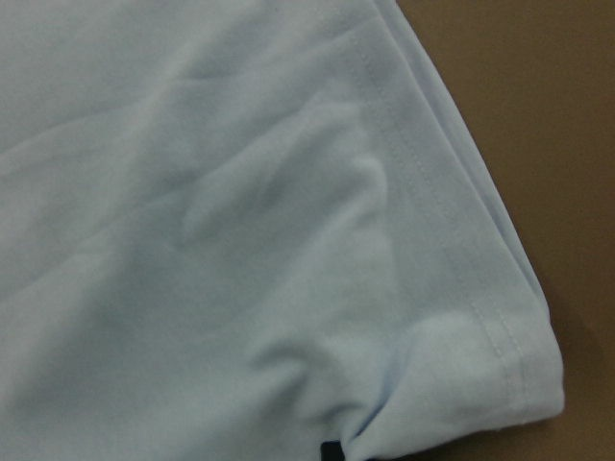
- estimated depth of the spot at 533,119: 6.5 inches
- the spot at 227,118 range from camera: 6.7 inches
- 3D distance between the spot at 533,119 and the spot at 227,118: 4.5 inches
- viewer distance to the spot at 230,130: 6.7 inches
